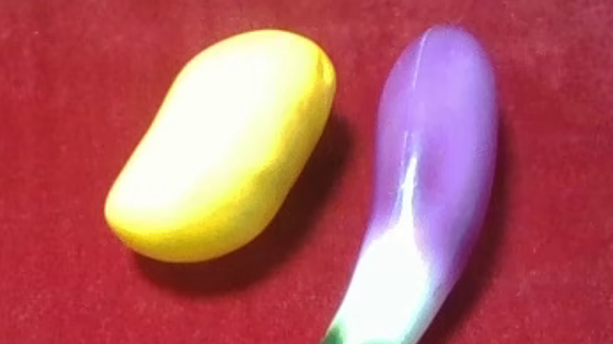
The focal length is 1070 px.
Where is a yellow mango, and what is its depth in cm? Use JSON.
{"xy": [212, 168], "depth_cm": 40.8}
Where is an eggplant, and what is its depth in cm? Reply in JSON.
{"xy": [437, 115], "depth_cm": 42.8}
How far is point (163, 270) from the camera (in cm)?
44.0
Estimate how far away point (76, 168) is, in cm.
46.8
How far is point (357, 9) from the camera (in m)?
0.524
